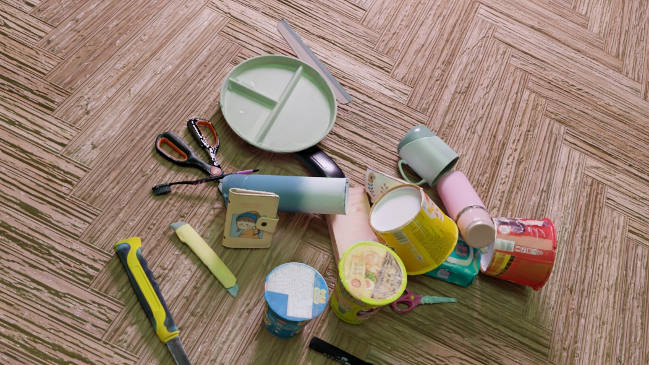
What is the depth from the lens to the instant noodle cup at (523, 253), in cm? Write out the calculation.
Edges: (481, 253), (555, 253)
True span parallel to the image plane ≈ 13.9 cm
Span in pixels = 555 - 481 = 74 px
Focal length ≈ 570 px
Distance from the camera = focal length · true span / span in pixels = 570 · 13.9 / 74 = 107.1 cm
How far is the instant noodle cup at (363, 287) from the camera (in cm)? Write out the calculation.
Edges: (362, 241), (362, 322)
True span parallel to the image plane ≈ 13.4 cm
Span in pixels = 322 - 241 = 81 px
Distance from the camera = focal length · true span / span in pixels = 570 · 13.4 / 81 = 94.3 cm
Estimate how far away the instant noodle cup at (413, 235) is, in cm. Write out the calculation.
Edges: (384, 193), (442, 263)
True span parallel to the image plane ≈ 16.0 cm
Span in pixels = √((442 - 384)² + (263 - 193)²) = 91 px
Distance from the camera = focal length · true span / span in pixels = 570 · 16.0 / 91 = 100.2 cm
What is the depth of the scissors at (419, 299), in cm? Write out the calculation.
Edges: (395, 311), (455, 298)
True span parallel to the image plane ≈ 11.0 cm
Span in pixels = √((455 - 395)² + (311 - 298)²) = 61 px
Distance from the camera = focal length · true span / span in pixels = 570 · 11.0 / 61 = 102.8 cm
